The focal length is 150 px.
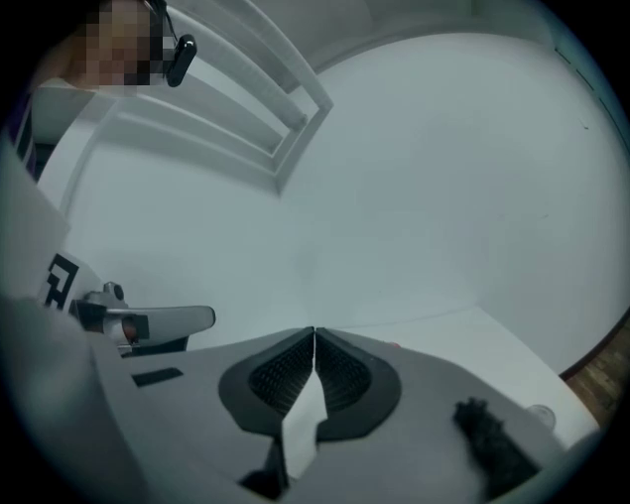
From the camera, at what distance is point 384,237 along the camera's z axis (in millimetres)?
592

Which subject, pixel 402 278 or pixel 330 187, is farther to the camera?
pixel 330 187

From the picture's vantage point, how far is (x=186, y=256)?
404 mm

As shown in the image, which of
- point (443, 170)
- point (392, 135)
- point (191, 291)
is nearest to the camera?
point (191, 291)

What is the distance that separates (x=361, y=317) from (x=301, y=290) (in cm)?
34.8

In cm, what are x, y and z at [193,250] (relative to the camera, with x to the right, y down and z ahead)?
(-41.3, -0.5, 43.2)

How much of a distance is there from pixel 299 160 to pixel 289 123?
296 millimetres

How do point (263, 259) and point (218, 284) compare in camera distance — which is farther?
point (263, 259)

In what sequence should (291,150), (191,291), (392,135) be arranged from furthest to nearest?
(291,150) > (392,135) > (191,291)

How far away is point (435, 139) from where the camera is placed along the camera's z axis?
0.457m

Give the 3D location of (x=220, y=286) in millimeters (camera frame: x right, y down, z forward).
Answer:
(-337, 122, 479)

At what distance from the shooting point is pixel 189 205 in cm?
44.9

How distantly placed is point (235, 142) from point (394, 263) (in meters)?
1.075

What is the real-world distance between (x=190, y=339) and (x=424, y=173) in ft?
3.379

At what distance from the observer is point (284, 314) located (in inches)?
26.83

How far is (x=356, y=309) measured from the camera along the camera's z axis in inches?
25.46

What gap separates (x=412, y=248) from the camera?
534 millimetres

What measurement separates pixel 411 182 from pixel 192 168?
917mm

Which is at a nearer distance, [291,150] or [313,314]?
[313,314]

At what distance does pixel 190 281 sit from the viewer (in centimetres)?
39.7

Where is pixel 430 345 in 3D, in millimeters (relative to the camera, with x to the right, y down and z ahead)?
(345, 282, 340)

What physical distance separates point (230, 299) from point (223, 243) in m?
0.216

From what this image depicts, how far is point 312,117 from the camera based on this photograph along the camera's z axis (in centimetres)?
79.0
